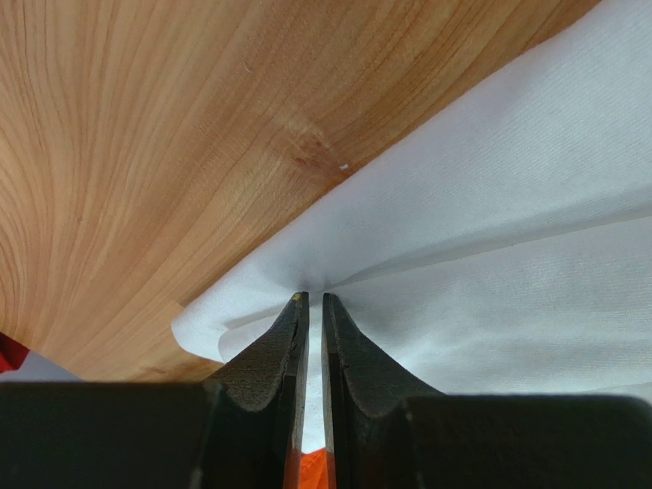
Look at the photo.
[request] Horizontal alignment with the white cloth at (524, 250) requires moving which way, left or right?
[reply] Right.
